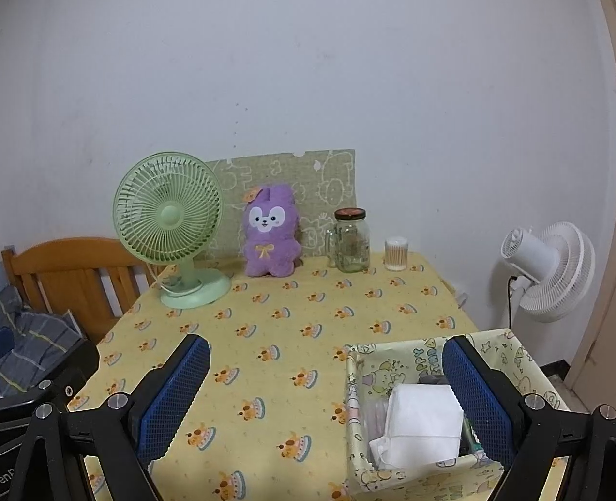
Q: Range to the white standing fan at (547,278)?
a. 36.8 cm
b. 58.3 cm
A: b. 58.3 cm
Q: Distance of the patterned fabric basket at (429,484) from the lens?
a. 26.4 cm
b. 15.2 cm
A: b. 15.2 cm
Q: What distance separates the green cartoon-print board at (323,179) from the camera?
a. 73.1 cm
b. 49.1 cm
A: a. 73.1 cm
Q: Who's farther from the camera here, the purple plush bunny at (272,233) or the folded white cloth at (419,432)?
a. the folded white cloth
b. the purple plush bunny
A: b. the purple plush bunny
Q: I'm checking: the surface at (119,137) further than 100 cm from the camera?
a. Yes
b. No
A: b. No
